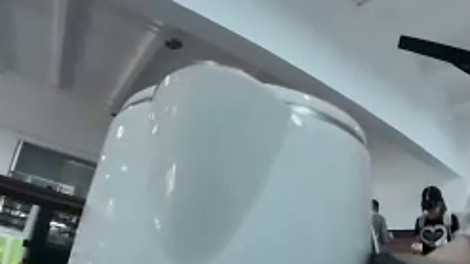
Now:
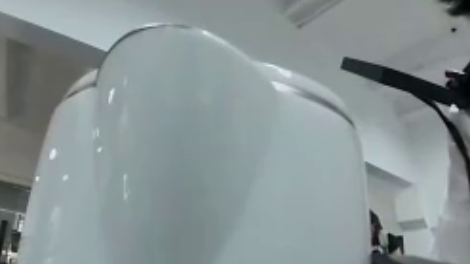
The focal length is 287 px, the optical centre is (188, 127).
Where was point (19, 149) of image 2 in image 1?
[69, 119]
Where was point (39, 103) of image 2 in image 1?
[90, 75]
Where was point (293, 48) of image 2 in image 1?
[353, 24]
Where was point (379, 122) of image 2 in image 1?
[432, 112]
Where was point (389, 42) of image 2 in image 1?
[445, 28]
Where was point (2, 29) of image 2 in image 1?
out of view
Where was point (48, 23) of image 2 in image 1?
out of view
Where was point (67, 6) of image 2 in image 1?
out of view
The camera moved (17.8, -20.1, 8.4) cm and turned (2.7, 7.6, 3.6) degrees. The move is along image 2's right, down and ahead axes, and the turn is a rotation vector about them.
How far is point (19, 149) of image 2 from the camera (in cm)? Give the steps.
Match in image 1: (69, 119)
Lens distortion: too large to triangulate
Estimated depth ≈ 640.4 cm
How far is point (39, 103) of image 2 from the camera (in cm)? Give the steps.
Match in image 1: (90, 75)
Lens distortion: too large to triangulate
Estimated depth ≈ 567.6 cm
